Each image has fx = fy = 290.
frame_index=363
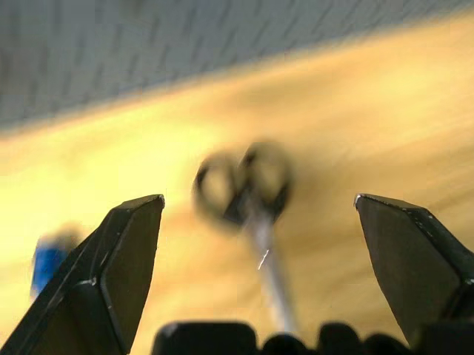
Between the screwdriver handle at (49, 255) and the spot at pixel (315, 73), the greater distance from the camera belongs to the spot at pixel (315, 73).
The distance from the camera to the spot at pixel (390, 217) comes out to 8.6 cm.
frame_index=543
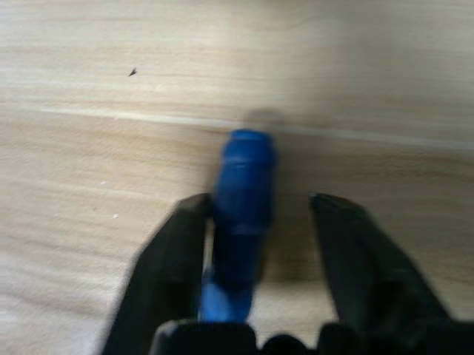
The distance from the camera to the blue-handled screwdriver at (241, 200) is 10.0 cm.
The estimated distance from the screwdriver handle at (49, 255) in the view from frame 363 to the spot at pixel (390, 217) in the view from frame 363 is 20.4 cm.
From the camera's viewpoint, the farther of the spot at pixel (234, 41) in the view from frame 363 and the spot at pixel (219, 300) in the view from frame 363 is the spot at pixel (234, 41) in the view from frame 363.
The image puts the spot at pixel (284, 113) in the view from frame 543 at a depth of 11.4 cm.
